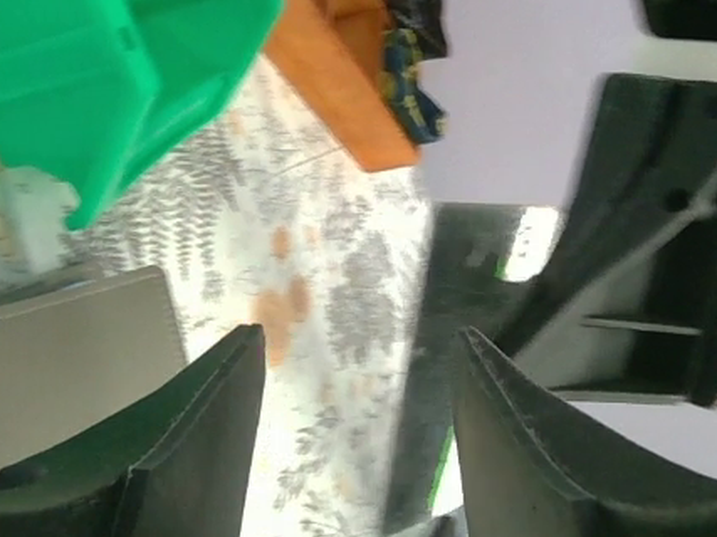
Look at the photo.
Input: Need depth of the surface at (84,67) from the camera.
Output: around 22 centimeters
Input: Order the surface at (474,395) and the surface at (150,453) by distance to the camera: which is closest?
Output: the surface at (150,453)
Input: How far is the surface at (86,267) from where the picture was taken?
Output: around 30 centimeters
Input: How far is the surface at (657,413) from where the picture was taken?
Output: around 79 centimeters
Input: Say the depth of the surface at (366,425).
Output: around 54 centimeters
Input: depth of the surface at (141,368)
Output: around 25 centimeters
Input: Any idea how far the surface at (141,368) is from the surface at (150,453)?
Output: around 17 centimeters
